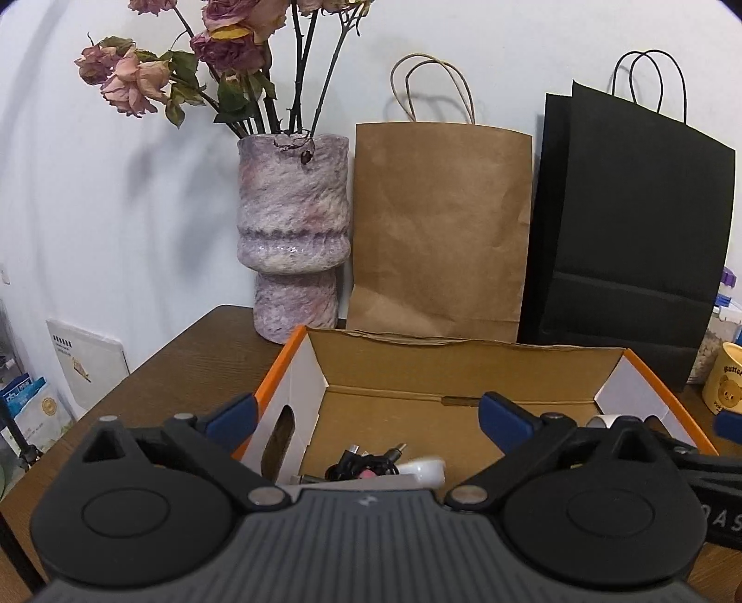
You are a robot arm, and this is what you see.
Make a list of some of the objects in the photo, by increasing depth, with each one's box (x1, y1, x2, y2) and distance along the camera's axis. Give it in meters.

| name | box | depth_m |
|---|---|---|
| black cable | [325, 444, 406, 481] | 0.203 |
| dried pink rose | [101, 47, 170, 117] | 0.212 |
| dried pink rose | [191, 31, 265, 73] | 0.220 |
| orange cardboard box | [236, 327, 716, 489] | 0.327 |
| purple stone vase | [237, 135, 350, 343] | 0.337 |
| brown paper bag | [347, 55, 532, 342] | 0.364 |

